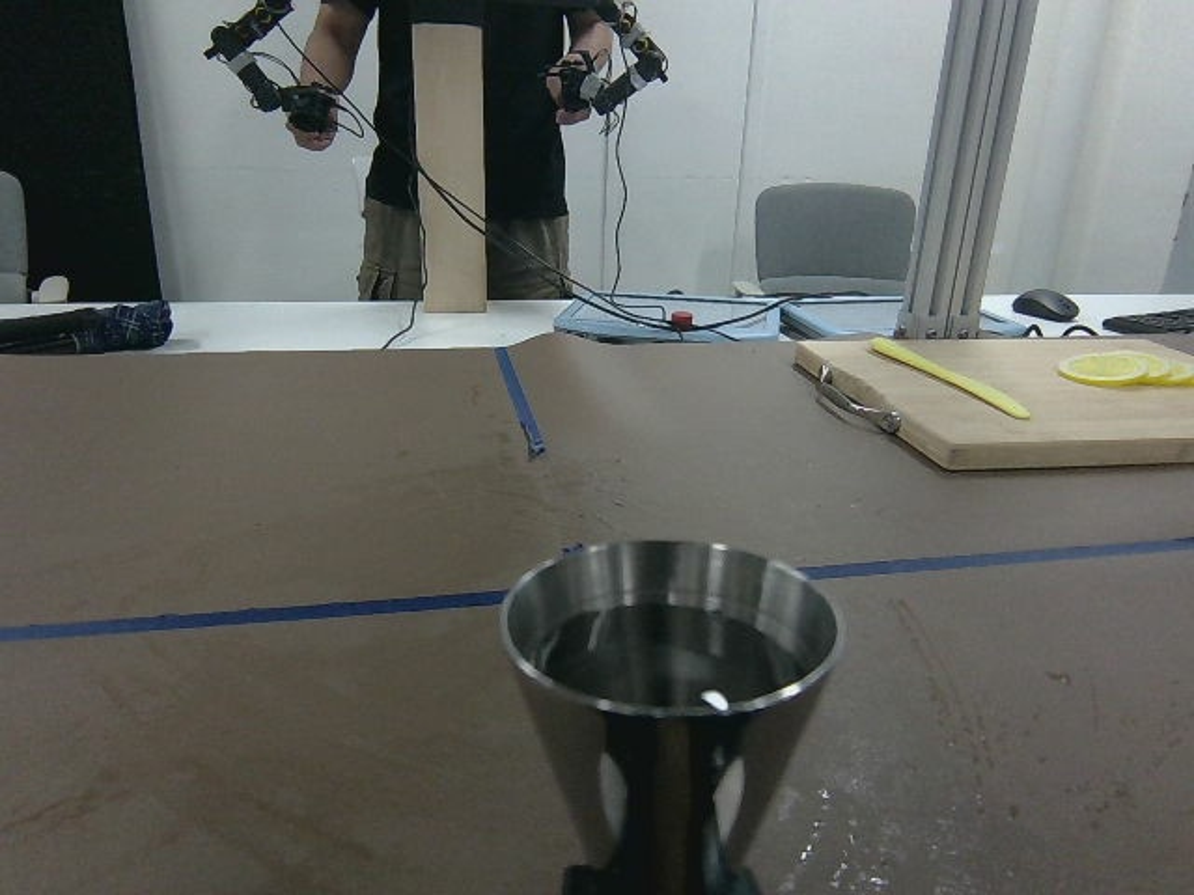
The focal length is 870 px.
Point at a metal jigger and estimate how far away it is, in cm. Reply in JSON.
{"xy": [674, 662], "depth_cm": 19.2}
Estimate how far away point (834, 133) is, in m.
2.65
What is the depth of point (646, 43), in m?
1.28
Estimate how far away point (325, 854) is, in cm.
23.2
